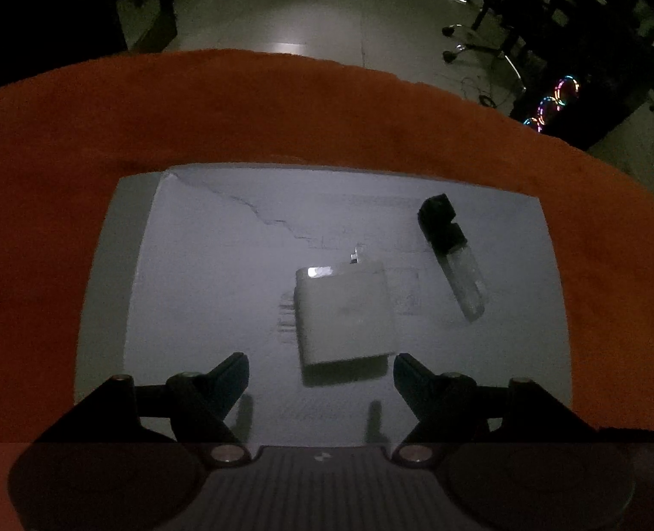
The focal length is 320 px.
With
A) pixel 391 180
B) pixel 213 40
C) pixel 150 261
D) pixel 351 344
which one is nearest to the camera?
pixel 351 344

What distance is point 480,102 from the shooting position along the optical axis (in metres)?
1.076

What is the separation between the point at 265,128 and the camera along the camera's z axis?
261mm

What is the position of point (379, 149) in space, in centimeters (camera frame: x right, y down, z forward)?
(4.7, -10.5, 27.2)

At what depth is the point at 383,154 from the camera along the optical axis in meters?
0.270

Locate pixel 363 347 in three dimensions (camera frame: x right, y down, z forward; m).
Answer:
(0.021, 0.046, 0.176)

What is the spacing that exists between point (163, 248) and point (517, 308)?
0.274m

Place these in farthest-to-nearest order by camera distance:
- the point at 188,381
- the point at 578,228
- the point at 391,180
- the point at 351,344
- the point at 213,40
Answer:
the point at 213,40 > the point at 578,228 > the point at 391,180 > the point at 351,344 > the point at 188,381

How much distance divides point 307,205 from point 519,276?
7.16 inches

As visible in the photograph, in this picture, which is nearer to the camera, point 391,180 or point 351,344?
point 351,344

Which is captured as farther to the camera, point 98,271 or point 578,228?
point 578,228

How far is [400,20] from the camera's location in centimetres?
131.4

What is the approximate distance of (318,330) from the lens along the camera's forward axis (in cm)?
17.7

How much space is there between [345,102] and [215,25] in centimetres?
136.1

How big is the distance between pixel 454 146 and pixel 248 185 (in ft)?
0.676

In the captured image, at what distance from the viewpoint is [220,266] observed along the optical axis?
20.9cm

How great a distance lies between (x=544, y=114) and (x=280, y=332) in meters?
1.160

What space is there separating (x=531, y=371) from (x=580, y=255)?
0.608ft

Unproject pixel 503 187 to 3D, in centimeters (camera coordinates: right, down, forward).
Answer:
(18.1, -8.3, 28.7)

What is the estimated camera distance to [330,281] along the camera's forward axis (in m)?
0.190

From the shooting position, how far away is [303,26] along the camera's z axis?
114.9 centimetres

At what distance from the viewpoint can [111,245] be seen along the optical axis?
20.5 centimetres

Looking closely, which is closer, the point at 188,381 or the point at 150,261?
the point at 188,381
